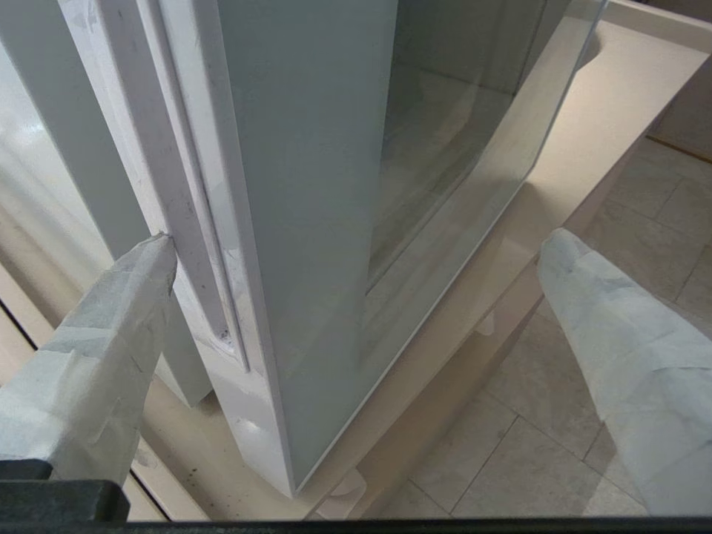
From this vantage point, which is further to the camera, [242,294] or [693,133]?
[693,133]

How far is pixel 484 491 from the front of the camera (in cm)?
117.3

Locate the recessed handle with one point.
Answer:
(178, 186)

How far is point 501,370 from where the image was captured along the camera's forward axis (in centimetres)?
137.8

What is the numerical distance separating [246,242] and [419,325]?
0.863ft

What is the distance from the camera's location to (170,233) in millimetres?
140

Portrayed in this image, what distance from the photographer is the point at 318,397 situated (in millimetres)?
237

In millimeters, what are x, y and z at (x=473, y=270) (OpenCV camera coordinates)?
(99, 3, 420)

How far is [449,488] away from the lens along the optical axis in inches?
46.04

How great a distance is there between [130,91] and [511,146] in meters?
0.343

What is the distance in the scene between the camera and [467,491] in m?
1.169

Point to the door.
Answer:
(304, 149)

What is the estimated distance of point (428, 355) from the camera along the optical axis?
14.40 inches

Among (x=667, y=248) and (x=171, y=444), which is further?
(x=667, y=248)

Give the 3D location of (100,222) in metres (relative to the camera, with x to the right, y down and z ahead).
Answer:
(-0.097, -0.017, 0.175)

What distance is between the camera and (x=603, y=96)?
24.10 inches

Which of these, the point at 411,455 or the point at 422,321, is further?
the point at 411,455

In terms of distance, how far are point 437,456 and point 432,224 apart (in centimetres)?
100.7

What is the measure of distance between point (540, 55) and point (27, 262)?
43.8 cm
